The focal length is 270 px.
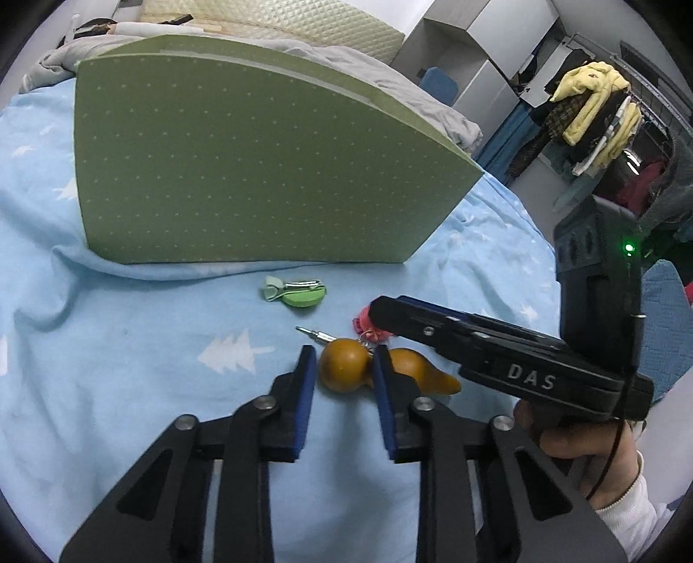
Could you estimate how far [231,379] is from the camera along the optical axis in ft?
0.366

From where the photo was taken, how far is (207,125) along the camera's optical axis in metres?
0.081

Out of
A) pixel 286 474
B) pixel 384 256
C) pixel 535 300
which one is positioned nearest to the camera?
pixel 286 474

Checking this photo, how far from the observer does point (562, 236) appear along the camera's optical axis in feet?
0.442

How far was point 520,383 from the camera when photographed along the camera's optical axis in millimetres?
85

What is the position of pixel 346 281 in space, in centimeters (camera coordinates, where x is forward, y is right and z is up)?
(18.6, 0.2, 0.3)

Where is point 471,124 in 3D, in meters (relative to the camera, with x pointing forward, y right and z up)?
(0.911, 0.559, 0.706)

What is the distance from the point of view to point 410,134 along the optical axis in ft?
0.405

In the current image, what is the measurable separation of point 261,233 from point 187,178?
2.14 inches

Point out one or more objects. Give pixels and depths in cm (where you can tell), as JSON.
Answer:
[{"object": "open green box", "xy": [243, 164], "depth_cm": 10.3}, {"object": "grey duvet", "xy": [368, 65], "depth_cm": 90.8}, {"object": "blue bedsheet", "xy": [129, 346], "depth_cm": 9.4}, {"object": "orange-brown gourd charm", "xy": [344, 370], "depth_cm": 12.0}, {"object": "clothes rack", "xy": [597, 113]}, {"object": "cream headboard", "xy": [282, 21]}]

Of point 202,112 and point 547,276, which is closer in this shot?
point 202,112

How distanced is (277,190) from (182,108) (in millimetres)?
63

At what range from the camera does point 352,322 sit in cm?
16.4

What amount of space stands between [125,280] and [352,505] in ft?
0.525

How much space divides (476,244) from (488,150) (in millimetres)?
2360

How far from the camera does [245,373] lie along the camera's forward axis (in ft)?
0.380

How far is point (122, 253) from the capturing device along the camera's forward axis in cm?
10.2

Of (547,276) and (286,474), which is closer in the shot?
(286,474)
